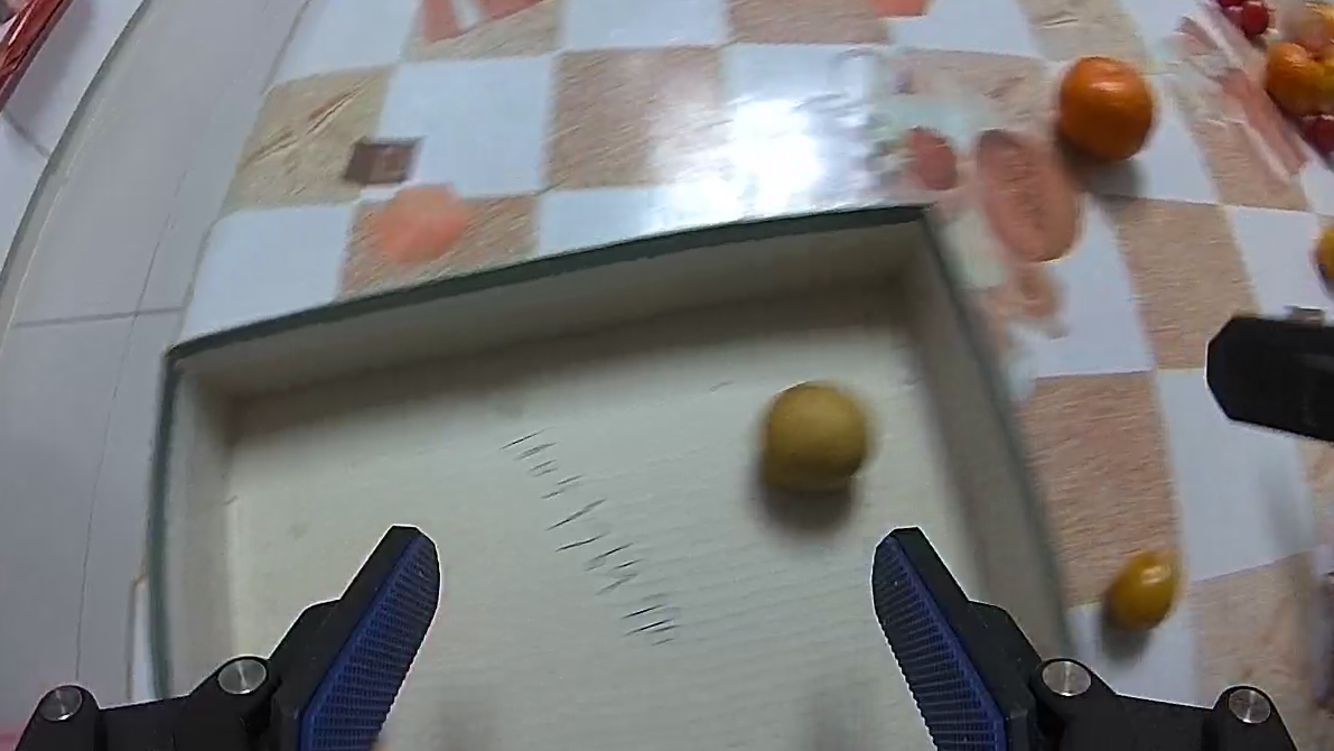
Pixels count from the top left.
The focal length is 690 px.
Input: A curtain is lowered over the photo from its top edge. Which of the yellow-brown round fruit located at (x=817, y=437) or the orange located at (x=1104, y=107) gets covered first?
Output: The orange.
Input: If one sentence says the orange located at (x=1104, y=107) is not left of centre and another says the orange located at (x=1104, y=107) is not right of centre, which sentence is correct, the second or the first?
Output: The first.
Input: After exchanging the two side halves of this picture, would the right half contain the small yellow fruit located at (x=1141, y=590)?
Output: No.
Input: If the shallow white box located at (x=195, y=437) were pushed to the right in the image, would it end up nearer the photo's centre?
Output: Yes.
